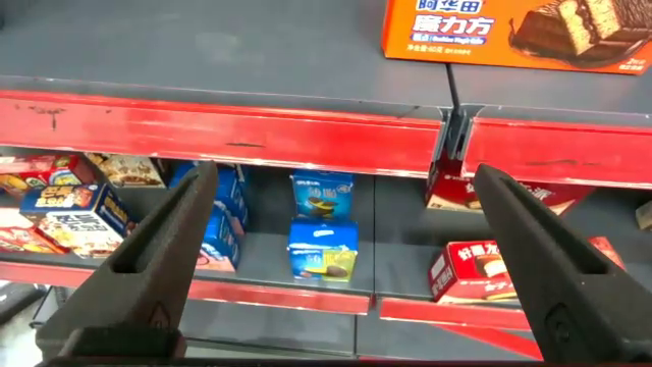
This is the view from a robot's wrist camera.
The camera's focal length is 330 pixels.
the red shelf rail at (234,128) observed depth = 0.220 metres
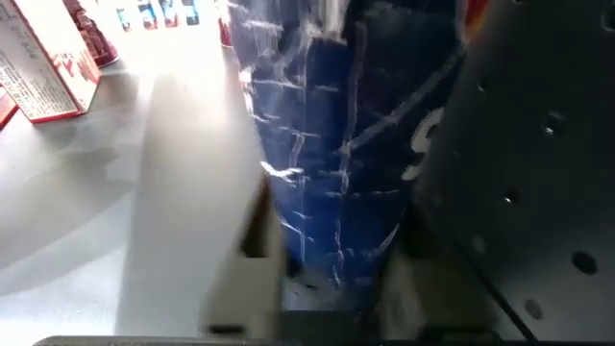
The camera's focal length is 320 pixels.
the spot at (205,130) observed depth = 0.306 metres
